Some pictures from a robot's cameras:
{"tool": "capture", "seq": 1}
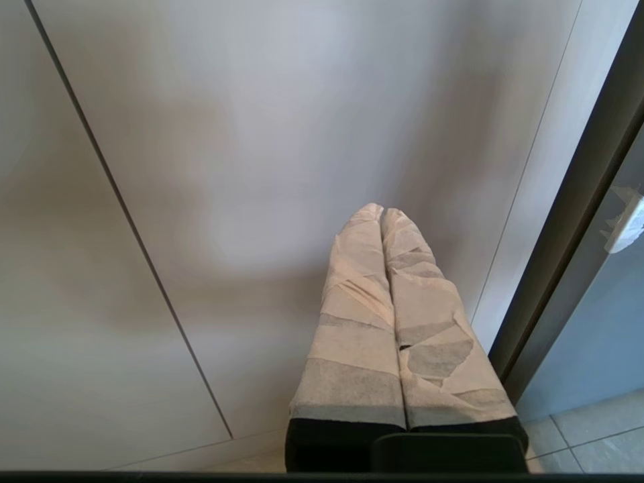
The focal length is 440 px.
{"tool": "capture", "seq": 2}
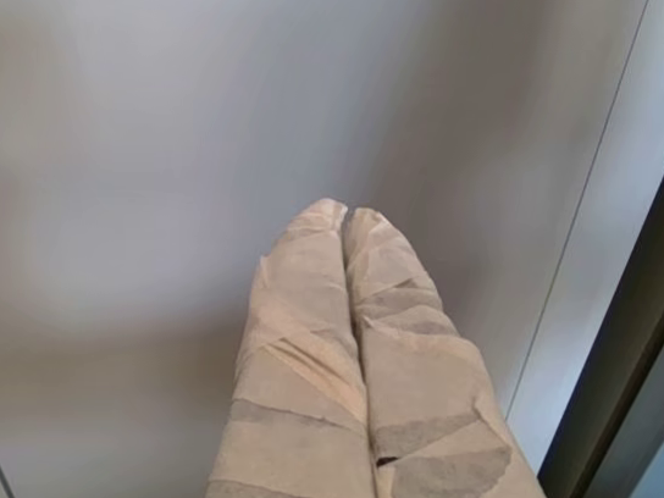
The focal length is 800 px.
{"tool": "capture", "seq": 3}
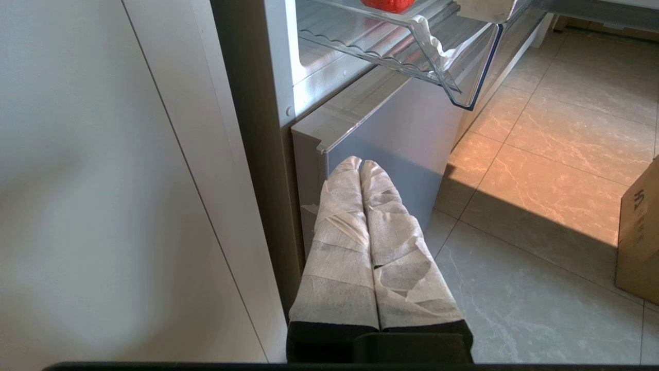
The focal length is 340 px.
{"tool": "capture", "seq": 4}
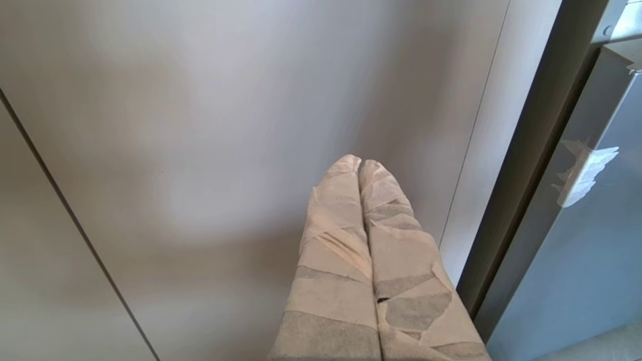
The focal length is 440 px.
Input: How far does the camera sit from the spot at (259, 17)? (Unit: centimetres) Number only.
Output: 37.6
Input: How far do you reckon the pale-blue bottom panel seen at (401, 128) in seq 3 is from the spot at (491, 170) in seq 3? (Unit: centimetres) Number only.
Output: 122.4
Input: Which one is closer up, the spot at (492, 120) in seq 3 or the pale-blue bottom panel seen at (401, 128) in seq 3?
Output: pale-blue bottom panel seen at (401, 128) in seq 3
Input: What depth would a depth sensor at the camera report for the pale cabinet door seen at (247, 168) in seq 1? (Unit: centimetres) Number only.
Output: 45.1
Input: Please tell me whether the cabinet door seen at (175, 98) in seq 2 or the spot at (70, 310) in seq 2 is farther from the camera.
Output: spot at (70, 310) in seq 2
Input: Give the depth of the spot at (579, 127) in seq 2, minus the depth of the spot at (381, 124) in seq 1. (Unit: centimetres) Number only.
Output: 11.3
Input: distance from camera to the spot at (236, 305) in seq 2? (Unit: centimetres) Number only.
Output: 57.3
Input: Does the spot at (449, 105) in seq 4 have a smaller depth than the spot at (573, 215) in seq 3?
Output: Yes.
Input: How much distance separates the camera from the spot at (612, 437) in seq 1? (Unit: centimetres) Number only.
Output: 98.1
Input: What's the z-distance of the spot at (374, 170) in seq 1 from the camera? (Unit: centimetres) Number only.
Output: 49.2
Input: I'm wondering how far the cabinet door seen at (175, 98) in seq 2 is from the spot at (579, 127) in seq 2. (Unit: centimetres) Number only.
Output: 28.3
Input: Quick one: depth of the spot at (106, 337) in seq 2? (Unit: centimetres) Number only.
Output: 55.3
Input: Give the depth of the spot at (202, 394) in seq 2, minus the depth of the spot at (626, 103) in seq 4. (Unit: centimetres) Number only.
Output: 15.6
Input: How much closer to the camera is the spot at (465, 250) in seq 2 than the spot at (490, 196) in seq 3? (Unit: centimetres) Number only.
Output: 83.1
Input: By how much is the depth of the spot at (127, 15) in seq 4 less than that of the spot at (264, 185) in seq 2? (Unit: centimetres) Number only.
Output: 16.5
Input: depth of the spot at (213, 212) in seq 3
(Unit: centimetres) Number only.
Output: 38.0
